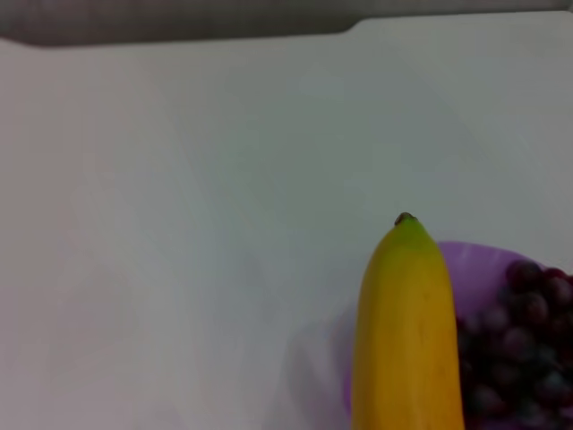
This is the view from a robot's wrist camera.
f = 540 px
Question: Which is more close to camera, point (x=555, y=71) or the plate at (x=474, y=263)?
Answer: Going with the plate at (x=474, y=263).

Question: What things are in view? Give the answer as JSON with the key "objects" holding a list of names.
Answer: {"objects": ["banana", "dark red grapes", "purple dish", "white surface"]}

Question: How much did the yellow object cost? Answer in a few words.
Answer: Can't tell from the photo.

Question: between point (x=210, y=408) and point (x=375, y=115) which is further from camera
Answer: Point (x=375, y=115) is further away.

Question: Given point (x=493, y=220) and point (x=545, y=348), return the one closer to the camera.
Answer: Point (x=545, y=348) is in front.

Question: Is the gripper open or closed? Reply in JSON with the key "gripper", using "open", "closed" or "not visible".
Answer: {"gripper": "not visible"}

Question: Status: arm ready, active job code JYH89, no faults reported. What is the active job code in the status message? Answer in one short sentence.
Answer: The active job code is JYH89.

